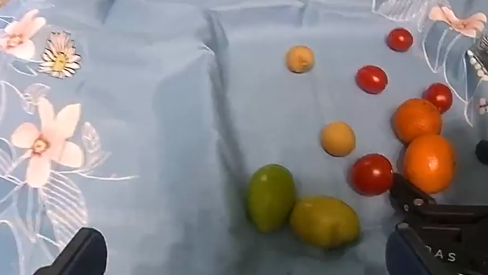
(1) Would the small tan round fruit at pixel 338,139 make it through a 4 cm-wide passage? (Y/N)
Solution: Y.
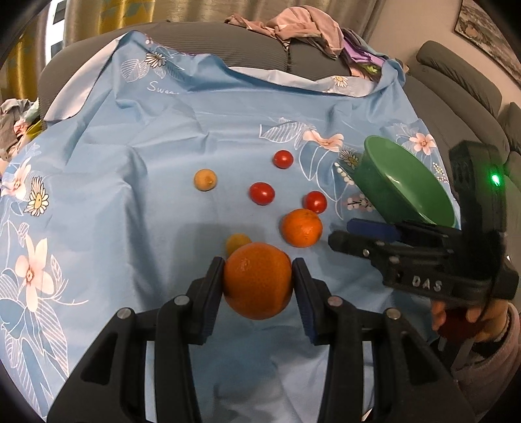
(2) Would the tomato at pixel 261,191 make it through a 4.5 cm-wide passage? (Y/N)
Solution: Y.
